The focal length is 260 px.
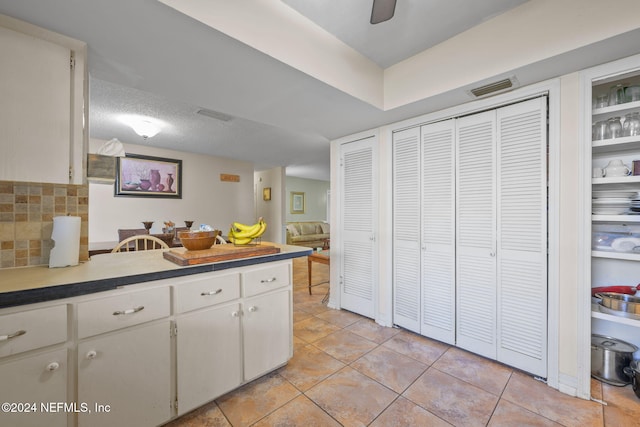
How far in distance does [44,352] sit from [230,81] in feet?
5.60

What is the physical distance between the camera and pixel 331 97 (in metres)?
2.02

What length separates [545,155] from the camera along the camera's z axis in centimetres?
175

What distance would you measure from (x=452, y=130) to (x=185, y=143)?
413 cm

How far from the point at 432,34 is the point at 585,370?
7.96 ft

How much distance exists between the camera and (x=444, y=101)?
2082mm

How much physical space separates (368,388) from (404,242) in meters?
1.32

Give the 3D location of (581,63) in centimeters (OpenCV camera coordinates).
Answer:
(158, -90, 155)

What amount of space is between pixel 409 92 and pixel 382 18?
3.17 feet

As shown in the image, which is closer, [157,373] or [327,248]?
[157,373]

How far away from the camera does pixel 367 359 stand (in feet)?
6.73

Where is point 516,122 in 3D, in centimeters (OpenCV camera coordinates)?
(143, -66, 188)

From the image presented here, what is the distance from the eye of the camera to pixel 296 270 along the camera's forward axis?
5152mm

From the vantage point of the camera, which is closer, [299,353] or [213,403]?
[213,403]

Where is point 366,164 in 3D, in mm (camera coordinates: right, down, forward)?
(512, -540, 2838)

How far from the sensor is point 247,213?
19.7 ft

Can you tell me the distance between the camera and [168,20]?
3.97 ft

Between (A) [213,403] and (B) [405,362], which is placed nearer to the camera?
(A) [213,403]

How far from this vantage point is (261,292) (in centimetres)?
173

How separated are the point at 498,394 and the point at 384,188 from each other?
5.98ft

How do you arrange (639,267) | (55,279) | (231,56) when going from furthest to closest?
(639,267) → (231,56) → (55,279)

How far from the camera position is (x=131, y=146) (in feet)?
14.5

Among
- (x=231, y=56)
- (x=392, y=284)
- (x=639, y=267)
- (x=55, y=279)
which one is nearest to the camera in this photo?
(x=55, y=279)
